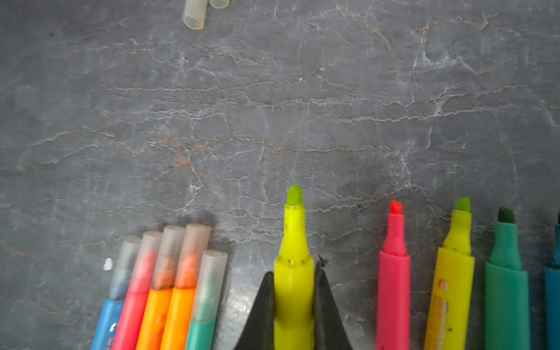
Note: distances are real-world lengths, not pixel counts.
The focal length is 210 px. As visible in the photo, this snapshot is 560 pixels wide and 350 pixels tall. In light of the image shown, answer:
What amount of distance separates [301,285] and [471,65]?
14.9 cm

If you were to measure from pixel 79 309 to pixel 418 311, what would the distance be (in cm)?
23.5

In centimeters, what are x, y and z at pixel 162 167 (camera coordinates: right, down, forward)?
(-9.0, -0.6, 17.2)

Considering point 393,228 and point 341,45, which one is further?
point 341,45

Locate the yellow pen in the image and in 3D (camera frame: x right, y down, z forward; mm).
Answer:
(294,237), at (6, 21, 79)

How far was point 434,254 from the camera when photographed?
0.114m

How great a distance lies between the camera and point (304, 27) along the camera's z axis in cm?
15.1

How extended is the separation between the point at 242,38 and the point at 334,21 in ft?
0.231

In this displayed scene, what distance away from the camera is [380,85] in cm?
13.1

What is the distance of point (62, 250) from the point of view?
0.191 meters

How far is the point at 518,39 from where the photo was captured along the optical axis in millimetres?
111

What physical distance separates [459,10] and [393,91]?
6.3 cm

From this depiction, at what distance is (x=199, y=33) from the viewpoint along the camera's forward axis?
0.179m

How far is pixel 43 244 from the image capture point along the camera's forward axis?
0.198m

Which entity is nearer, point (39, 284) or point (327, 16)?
point (327, 16)

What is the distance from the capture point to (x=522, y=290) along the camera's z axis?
0.301 ft

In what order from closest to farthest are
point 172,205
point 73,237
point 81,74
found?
point 172,205 < point 73,237 < point 81,74

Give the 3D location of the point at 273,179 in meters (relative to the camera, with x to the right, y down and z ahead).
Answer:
(-0.004, 0.002, 0.145)
